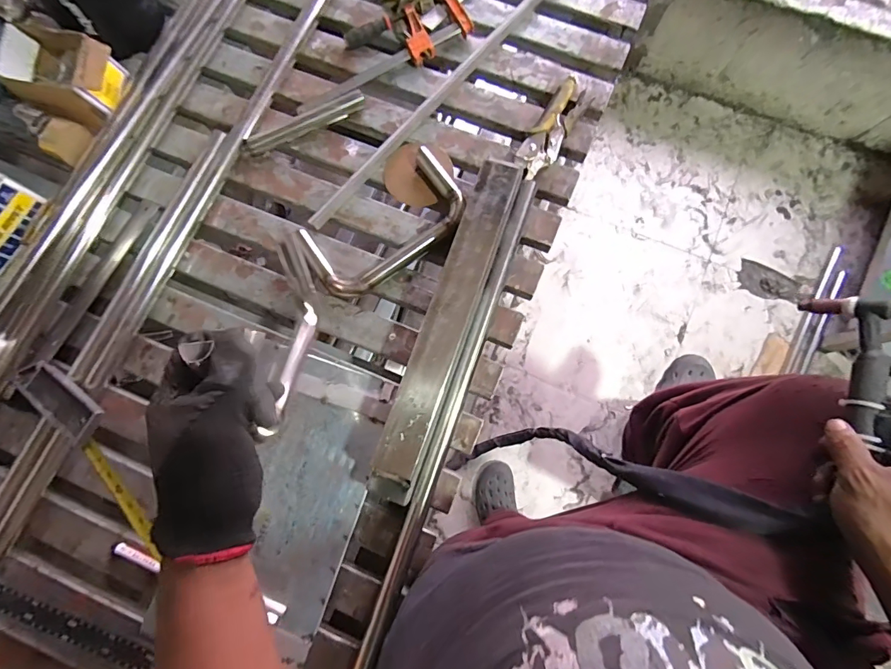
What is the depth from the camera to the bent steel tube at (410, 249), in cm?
60.9
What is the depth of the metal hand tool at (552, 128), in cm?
62.9
